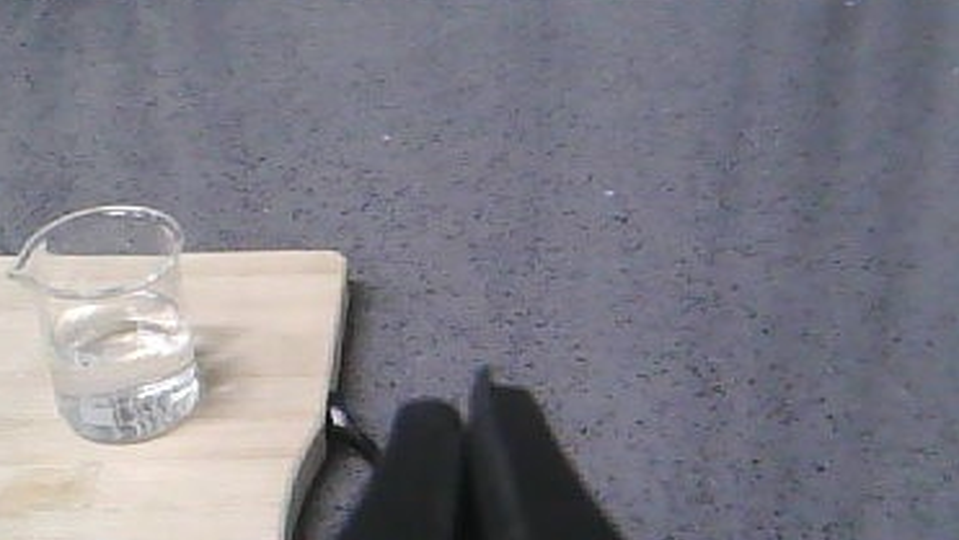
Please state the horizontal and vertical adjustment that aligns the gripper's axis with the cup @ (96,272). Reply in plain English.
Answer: Go 12.0 centimetres left and 11.2 centimetres down.
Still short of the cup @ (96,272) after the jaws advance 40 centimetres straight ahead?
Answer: Nope.
